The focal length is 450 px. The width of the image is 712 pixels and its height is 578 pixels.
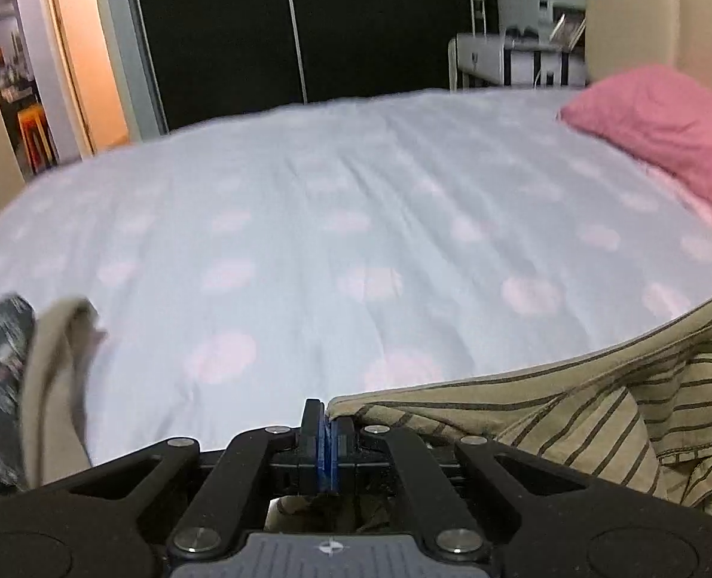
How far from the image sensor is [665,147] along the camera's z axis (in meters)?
0.719

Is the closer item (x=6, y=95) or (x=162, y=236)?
(x=162, y=236)

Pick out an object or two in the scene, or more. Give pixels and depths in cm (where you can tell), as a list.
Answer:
- beige headboard (698, 24)
- pink pillow (698, 156): 64.1 cm
- bed (327, 216): 67.1 cm

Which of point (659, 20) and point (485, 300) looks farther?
point (659, 20)

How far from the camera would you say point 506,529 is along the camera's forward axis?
0.224ft

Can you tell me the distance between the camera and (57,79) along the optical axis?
2.759 metres

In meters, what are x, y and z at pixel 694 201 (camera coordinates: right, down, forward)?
(0.639, -0.169, 0.648)

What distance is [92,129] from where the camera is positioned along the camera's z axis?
10.495ft

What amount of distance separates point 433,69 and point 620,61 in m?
1.165

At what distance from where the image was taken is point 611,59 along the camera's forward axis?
4.133 feet

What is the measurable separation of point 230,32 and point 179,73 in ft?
1.116

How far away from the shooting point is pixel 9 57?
2701mm

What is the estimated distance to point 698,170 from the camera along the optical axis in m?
0.646

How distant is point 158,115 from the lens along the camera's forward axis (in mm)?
2084

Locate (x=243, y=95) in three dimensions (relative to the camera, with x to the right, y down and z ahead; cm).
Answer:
(-57.8, -102.1, 213.3)

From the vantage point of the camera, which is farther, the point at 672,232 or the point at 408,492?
the point at 672,232

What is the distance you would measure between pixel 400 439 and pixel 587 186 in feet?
2.524

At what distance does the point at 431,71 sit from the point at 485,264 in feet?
6.656
